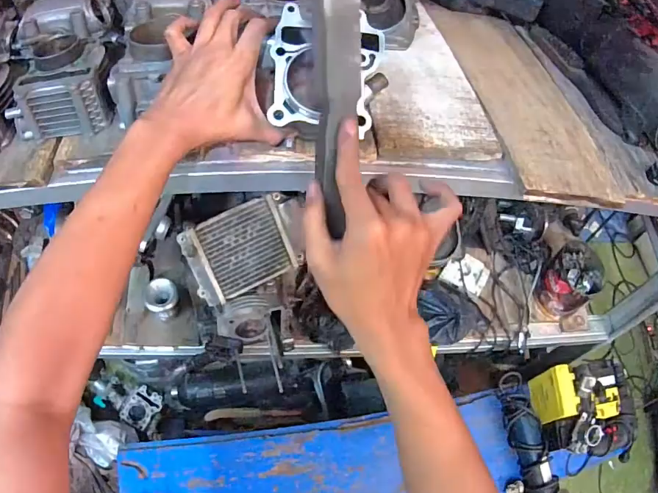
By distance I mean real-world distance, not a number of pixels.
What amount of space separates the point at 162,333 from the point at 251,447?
312 millimetres

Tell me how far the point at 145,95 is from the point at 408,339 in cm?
34.0

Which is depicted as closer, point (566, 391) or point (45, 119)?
point (45, 119)

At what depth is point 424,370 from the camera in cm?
32.8

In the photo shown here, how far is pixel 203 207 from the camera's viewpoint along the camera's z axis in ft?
3.33

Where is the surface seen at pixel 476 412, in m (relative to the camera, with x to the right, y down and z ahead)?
(0.346, 0.359, 0.942)

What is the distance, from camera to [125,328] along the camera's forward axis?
0.89m

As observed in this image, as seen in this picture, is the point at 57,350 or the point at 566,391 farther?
the point at 566,391

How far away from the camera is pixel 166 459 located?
0.80m

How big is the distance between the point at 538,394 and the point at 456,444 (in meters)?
0.76

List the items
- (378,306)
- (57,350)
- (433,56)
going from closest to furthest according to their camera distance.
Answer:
(57,350) → (378,306) → (433,56)

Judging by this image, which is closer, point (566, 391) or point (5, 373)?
point (5, 373)

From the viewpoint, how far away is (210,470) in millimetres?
799

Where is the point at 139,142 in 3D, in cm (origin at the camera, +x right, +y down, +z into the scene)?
(-15.1, -9.0, 34.3)

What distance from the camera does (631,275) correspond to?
1788 mm

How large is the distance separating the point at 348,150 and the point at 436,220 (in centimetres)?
8.2

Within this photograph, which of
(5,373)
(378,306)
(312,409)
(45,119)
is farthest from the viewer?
(312,409)

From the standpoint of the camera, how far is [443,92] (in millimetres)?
537

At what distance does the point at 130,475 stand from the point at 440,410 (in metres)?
0.74

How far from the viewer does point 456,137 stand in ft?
1.60

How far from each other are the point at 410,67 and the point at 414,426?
0.45m

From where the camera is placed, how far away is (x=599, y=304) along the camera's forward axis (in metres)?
1.70

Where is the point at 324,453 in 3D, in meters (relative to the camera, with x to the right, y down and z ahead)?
(0.002, 0.417, 0.856)
